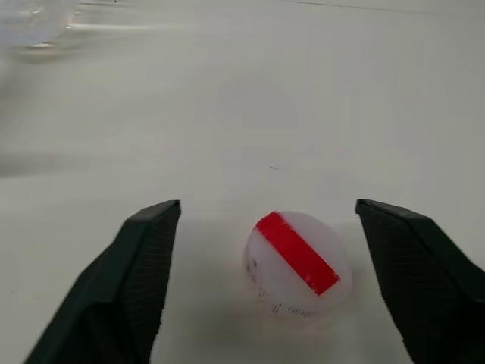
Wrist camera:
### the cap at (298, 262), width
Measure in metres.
0.033 metres.

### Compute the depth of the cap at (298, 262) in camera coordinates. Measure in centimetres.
9.1 centimetres.

